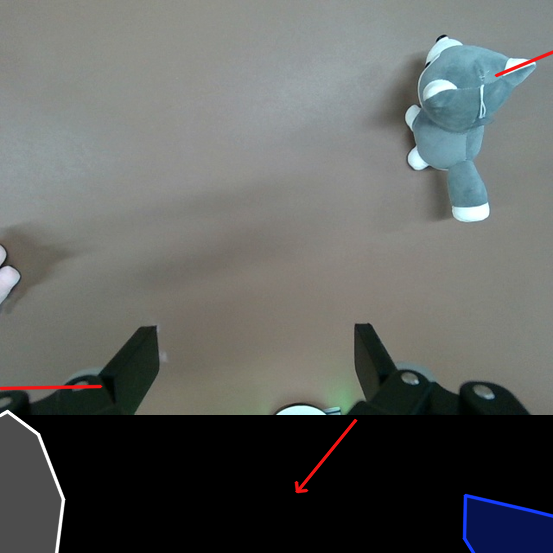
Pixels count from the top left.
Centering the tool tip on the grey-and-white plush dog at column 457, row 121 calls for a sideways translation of 0.261 meters right.
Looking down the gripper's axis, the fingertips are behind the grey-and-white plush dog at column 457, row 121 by 0.312 meters.
